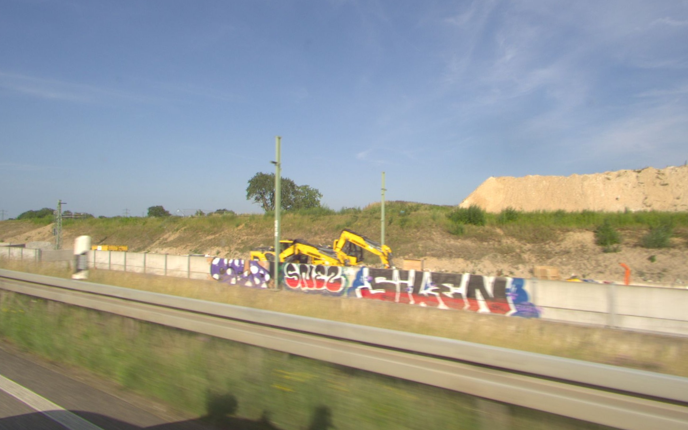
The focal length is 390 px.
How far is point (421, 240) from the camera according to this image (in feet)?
143

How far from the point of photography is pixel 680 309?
12.7 m

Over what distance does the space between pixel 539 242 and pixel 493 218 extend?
23.8 feet

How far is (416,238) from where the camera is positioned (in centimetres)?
4402

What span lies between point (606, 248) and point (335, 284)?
30896mm

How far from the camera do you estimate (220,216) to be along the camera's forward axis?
7323 cm

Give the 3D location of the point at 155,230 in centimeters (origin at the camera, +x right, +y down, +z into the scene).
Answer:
(-3367, 271, 6932)

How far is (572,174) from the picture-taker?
59261 millimetres

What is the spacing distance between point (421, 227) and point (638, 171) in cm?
3555

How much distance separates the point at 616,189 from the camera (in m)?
53.5

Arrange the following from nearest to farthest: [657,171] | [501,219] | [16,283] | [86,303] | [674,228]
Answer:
[86,303] → [16,283] → [674,228] → [501,219] → [657,171]

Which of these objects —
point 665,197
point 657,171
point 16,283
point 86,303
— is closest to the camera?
point 86,303

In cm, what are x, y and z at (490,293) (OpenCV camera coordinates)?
(594, 306, 1579)

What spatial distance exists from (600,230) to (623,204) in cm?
1611

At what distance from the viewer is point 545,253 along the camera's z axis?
39358 mm

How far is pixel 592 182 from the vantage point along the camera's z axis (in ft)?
184

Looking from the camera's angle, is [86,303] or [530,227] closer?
[86,303]

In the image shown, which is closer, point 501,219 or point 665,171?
point 501,219

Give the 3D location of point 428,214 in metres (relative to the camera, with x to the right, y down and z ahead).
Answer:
(10.49, -0.01, 48.21)

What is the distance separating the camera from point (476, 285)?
16101 mm

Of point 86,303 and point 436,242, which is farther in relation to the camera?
point 436,242

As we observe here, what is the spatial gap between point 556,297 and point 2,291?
52.5 ft

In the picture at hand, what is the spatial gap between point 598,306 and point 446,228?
3174cm
